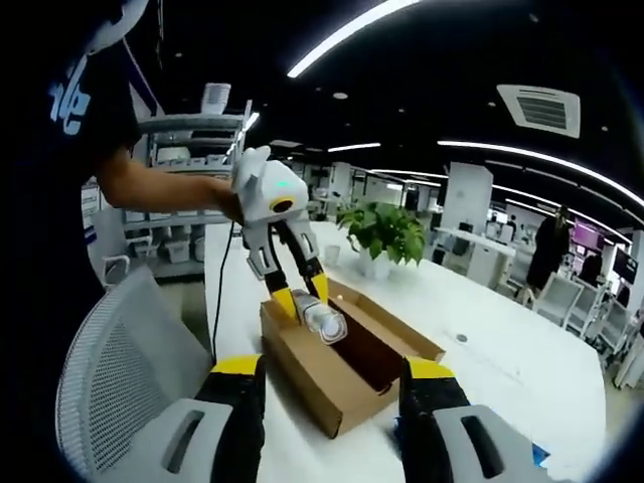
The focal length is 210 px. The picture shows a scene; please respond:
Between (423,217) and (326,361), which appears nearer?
(326,361)

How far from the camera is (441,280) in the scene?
3.054 ft

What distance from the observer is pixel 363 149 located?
5771 millimetres

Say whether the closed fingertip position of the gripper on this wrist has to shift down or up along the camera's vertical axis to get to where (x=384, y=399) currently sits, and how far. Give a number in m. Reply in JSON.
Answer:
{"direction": "down", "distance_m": 0.163}

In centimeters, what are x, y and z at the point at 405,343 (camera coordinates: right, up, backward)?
(17.7, -20.4, -46.3)

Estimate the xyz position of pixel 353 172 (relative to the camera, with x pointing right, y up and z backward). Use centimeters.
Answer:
(67.3, 261.7, -608.6)

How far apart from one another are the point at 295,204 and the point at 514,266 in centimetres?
323.3

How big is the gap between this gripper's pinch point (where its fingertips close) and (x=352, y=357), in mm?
319

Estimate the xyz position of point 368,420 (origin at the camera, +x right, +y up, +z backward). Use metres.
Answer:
(0.061, -0.265, -0.273)

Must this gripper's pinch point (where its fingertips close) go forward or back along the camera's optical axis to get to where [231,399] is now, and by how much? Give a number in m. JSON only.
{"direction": "back", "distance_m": 0.068}

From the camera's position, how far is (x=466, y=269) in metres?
3.72

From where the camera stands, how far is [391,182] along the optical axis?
5.92 metres

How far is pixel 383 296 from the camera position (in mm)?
720

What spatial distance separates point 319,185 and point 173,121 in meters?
5.18

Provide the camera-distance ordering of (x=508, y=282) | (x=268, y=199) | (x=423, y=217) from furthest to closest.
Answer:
(x=423, y=217) > (x=508, y=282) > (x=268, y=199)

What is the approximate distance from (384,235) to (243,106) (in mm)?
3924

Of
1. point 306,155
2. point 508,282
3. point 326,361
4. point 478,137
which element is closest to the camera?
point 326,361

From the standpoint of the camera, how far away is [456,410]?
49mm

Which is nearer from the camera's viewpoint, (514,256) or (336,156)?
(514,256)

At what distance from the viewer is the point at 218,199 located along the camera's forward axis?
25.8cm

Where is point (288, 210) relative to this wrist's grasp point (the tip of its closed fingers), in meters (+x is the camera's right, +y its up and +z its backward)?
(-0.060, 0.109, -0.103)

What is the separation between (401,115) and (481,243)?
2.59 metres

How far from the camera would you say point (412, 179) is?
5704 mm

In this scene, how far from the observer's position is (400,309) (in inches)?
25.20

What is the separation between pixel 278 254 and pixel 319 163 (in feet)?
19.36

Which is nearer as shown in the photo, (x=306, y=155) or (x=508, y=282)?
(x=508, y=282)

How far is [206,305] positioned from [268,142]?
6250mm
